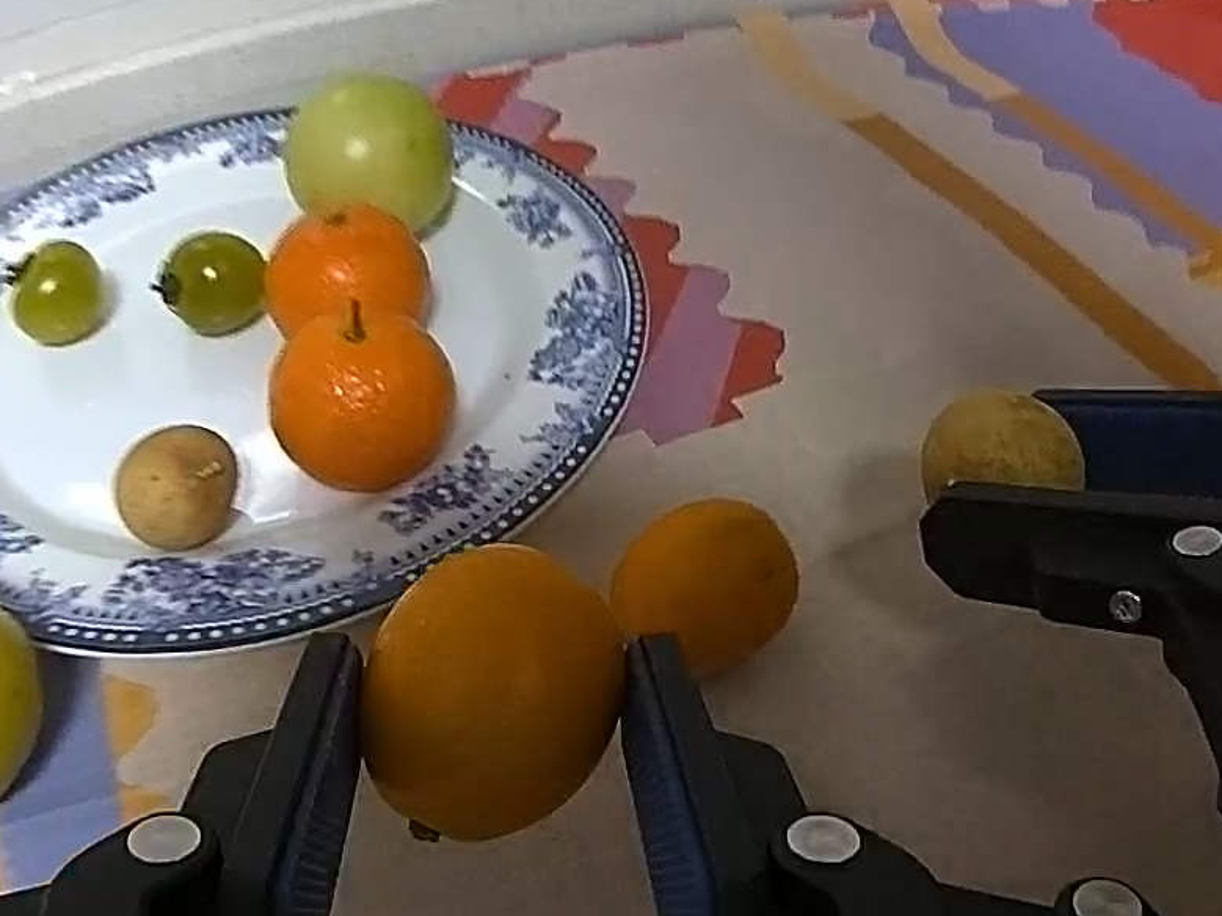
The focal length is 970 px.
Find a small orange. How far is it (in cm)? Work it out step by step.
Position in the image: (358, 392)
Edge pixels: (272, 374), (449, 424)
Size in pixels = √((449 − 272)² + (424 − 374)²) = 184 px
Actual size ≈ 3.9 cm
Depth = focal length × actual size ÷ size in pixels = 970 × 3.9 ÷ 184 = 20.6 cm
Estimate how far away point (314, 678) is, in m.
0.10
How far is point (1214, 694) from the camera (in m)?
0.08
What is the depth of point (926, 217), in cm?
28.9
